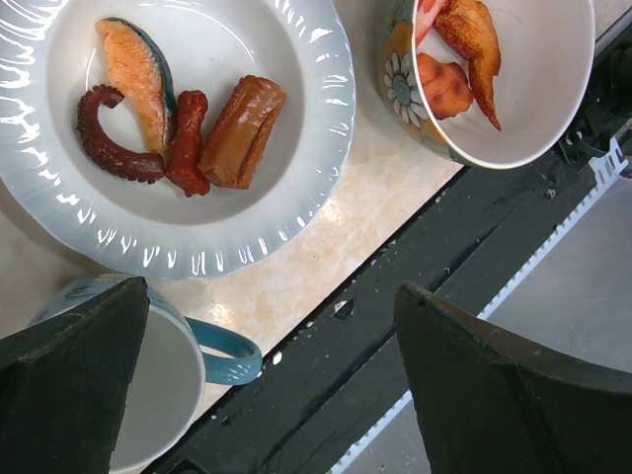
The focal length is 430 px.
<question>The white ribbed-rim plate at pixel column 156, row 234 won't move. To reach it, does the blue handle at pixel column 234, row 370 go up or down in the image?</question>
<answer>up</answer>
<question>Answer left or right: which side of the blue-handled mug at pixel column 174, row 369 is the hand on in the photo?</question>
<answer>right</answer>
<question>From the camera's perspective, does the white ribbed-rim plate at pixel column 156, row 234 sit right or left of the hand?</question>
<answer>left</answer>
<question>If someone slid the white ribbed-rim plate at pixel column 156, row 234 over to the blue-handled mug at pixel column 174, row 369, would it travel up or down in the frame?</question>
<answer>down</answer>
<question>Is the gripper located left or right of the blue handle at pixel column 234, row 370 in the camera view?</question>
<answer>right</answer>
